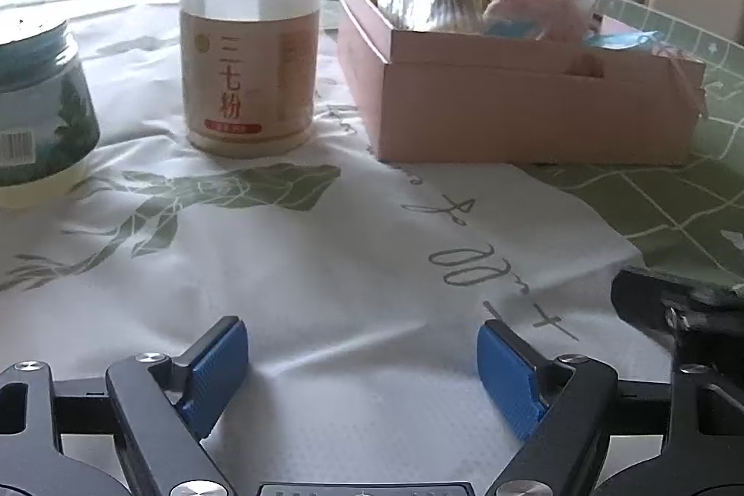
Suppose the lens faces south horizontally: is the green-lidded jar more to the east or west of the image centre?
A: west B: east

B: east

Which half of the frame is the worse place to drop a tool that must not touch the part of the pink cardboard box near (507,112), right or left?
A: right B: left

A: right

